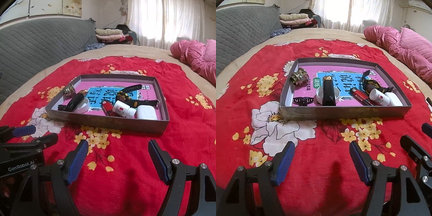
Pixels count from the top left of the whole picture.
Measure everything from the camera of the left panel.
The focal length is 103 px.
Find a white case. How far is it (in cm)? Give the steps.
Pixel: (146, 112)
Edges: (136, 112), (156, 112)
Size in pixels = 156 - 136 = 20 px
Actual size: about 4.3 cm
Distance from the camera = focal length * actual size / size in pixels = 103 * 4.3 / 20 = 22.1 cm
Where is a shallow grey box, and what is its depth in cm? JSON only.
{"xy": [107, 122], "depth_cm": 20.6}
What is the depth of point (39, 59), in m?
0.575
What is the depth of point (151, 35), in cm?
198.6
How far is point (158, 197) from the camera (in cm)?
10.8
